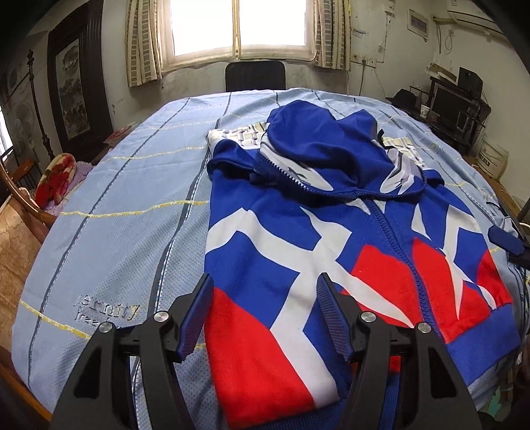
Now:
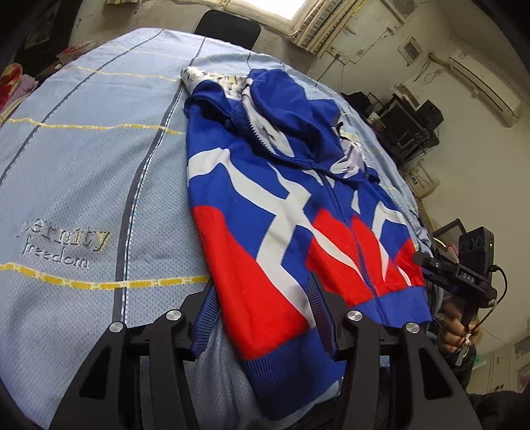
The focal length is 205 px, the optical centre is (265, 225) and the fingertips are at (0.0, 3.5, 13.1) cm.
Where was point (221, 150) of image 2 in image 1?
[244, 210]
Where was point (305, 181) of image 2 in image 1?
[346, 216]
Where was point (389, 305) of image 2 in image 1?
[462, 349]
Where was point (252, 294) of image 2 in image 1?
[260, 367]
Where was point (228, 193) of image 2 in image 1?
[245, 260]
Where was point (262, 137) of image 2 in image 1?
[297, 179]
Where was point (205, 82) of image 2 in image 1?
[221, 143]
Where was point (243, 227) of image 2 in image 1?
[260, 294]
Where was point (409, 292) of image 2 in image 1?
[494, 320]
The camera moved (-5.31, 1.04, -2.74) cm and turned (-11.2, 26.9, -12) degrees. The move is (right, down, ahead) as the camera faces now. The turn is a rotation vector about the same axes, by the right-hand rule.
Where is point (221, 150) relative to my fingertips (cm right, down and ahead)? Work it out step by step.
In image 1: (244, 210)
Lens distortion: small
Without the rotation = (244, 210) rotated by (11.2, -26.9, 12) degrees = (140, 145)
Parallax in x = 140 - 221 = -81 px
Pixels from centre = 140 - 265 = -125 px
Depth = (focal length * move right - pixels from centre * move ahead) / parallax = (205 * (-5.31) - (-125) * (-2.74)) / (-81) = (-1088.55 - 342.5) / (-81) = -1431.05 / (-81) = 17.7 cm
Right of the camera ≈ -4.1 cm
Down from the camera ≈ -7.0 cm
From the fingertips = (right, down, depth) - fingertips = (-4.1, -7.0, 17.7) - (0.0, 3.5, 13.1) = (-4.1, -10.5, 4.6) cm
Between the fingers? no
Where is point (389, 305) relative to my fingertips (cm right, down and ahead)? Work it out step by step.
In image 1: (462, 349)
Lens distortion: too large to triangulate
Estimated depth ≈ 16.6 cm
Right of the camera ≈ 12.4 cm
Down from the camera ≈ 8.0 cm
From the fingertips = (right, down, depth) - fingertips = (12.4, 8.0, 16.6) - (0.0, 3.5, 13.1) = (12.4, 4.5, 3.5) cm
Between the fingers? no
